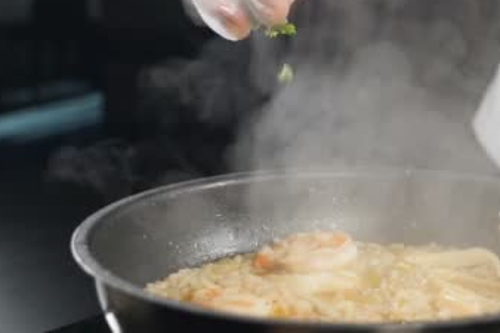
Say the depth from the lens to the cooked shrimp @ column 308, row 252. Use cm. From the lens, the cooked shrimp @ column 308, row 252 is about 64.0 centimeters away.
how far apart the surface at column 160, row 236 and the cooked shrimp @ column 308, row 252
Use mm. In the real scene, the surface at column 160, row 236 and the cooked shrimp @ column 308, row 252 are separated by 71 millimeters, point to point.
